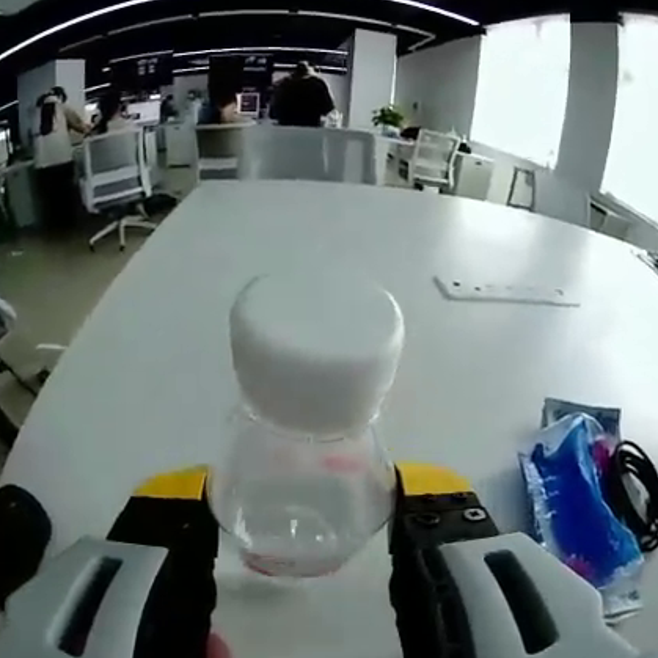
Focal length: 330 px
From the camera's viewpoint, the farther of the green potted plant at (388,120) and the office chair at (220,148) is the green potted plant.
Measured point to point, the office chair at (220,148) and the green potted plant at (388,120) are 2.014 m apart.
